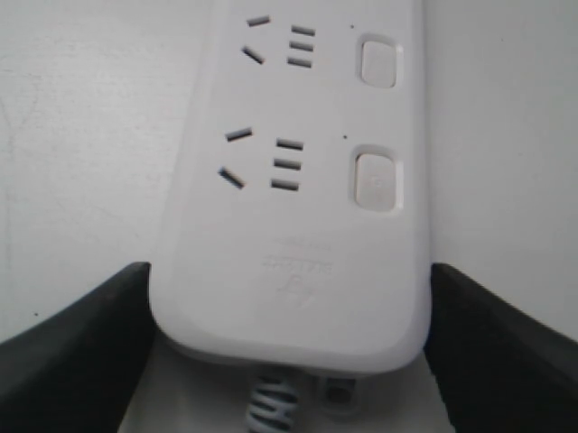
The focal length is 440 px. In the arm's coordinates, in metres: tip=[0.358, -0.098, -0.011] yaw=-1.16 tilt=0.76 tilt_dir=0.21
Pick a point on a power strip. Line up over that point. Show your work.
Power strip: at (292, 261)
Spot straight below the gripper: (293, 314)
Offset right in the picture ≈ -0.006 m
Offset up in the picture ≈ 0.008 m
Picture right, in the arm's axes = (cos(yaw), sin(yaw)) = (cos(-1.16), sin(-1.16)) = (0.399, -0.917)
Picture up, in the arm's axes = (-sin(yaw), cos(yaw)) = (0.917, 0.399)
Move = offset right * picture right + offset up * picture up = -0.006 * (0.399, -0.917) + 0.008 * (0.917, 0.399) = (0.005, 0.009) m
Goal = tip + move = (0.358, -0.098) + (0.005, 0.009) = (0.363, -0.089) m
Length of the move = sqrt(0.005^2 + 0.009^2) = 0.010 m
Lined up already (within 0.02 m)? 0.010 < 0.02, so yes
